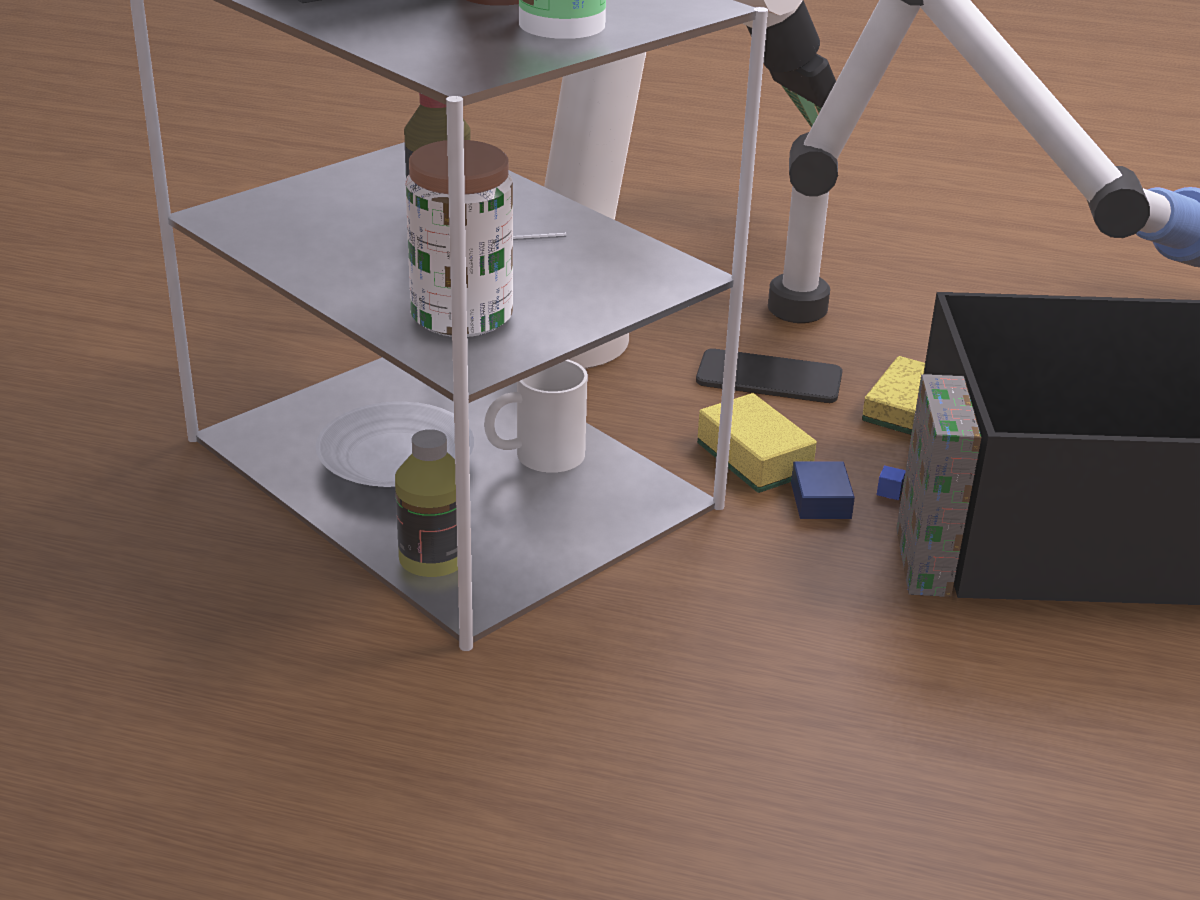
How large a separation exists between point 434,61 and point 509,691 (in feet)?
1.641

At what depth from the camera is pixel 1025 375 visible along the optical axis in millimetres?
1579

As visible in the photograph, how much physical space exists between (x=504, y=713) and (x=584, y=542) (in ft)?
0.758

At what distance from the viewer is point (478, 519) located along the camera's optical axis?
1.478 m

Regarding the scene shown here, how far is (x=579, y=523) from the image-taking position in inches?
58.16

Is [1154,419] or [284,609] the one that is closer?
[284,609]

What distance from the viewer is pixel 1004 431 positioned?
161.5 centimetres

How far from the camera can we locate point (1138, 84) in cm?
254.0

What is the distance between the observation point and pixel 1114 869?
115.0 cm

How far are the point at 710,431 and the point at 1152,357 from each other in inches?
17.34

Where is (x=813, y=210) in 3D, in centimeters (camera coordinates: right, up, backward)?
(23.7, 26.6, -176.7)

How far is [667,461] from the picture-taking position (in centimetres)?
158.2

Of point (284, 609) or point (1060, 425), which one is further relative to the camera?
point (1060, 425)

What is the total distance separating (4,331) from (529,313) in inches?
29.41

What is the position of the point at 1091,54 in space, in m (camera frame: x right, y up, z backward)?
(0.821, 0.661, -2.656)

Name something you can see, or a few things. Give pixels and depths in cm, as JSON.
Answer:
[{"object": "cube", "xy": [891, 482], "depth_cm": 152.9}, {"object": "box", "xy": [937, 484], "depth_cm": 134.7}]

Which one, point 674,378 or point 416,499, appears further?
point 674,378

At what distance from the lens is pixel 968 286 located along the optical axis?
1.924 metres
